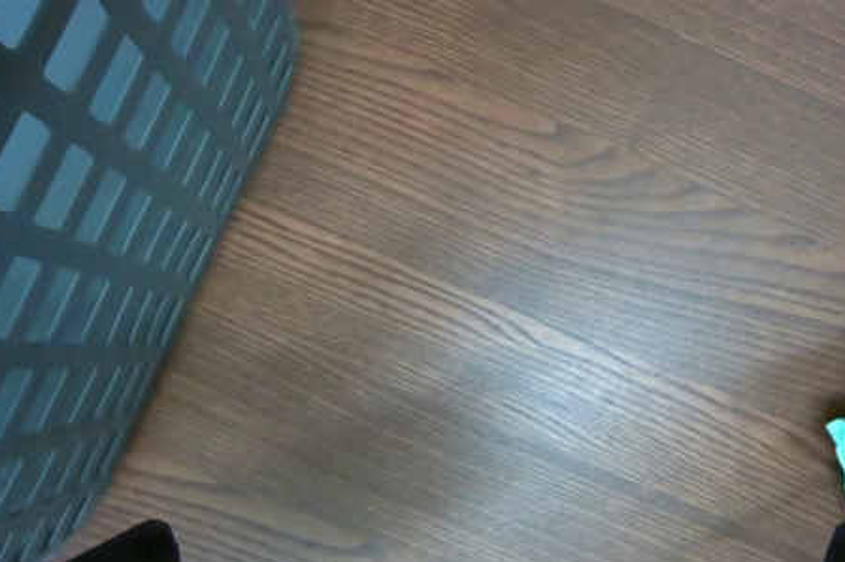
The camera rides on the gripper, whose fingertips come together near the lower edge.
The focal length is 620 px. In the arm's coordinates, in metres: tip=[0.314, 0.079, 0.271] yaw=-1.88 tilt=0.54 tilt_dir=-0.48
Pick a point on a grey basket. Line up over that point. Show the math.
Grey basket: pixel (83, 110)
Where the gripper would land: (441, 431)
Offset right in the picture ≈ -0.113 m
Offset up in the picture ≈ 0.108 m
Picture right, in the arm's axes = (cos(yaw), sin(yaw)) = (cos(-1.88), sin(-1.88)) = (-0.304, -0.953)
Picture up, in the arm's axes = (-sin(yaw), cos(yaw)) = (0.953, -0.304)
Move = offset right × picture right + offset up × picture up = -0.113 × (-0.304, -0.953) + 0.108 × (0.953, -0.304) = (0.137, 0.075) m
Target = tip + move = (0.314, 0.079) + (0.137, 0.075) = (0.451, 0.154) m
Length of the move = √(0.137² + 0.075²) = 0.156 m
Lined up before the move (within 0.02 m)? 0.156 ≥ 0.02, so no
